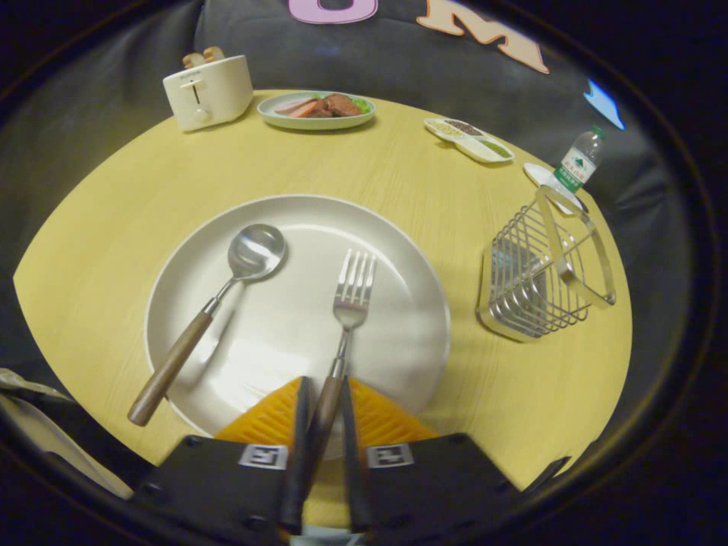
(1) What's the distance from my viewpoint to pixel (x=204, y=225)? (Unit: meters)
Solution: The camera is 0.166 meters from pixel (x=204, y=225).
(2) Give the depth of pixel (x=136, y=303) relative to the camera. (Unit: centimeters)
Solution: Close to 15.4 centimeters.
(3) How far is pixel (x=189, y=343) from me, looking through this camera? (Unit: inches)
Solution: Somewhere near 4.7 inches.
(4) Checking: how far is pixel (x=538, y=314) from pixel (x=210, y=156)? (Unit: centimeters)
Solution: About 44.0 centimeters apart.
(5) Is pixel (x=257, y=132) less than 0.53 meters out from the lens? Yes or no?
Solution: Yes
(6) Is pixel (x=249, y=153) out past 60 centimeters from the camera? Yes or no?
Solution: No
